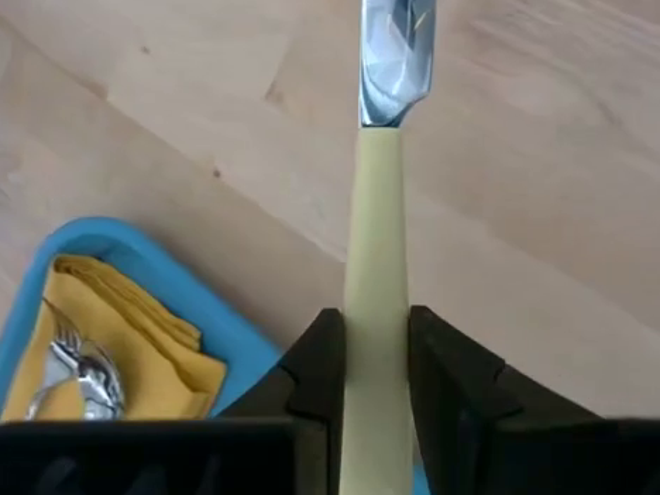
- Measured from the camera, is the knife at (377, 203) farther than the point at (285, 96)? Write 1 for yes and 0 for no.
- 0
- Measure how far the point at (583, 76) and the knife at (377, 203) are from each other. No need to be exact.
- 12 centimetres or so.
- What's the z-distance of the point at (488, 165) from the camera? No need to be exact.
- Maybe 18 centimetres.
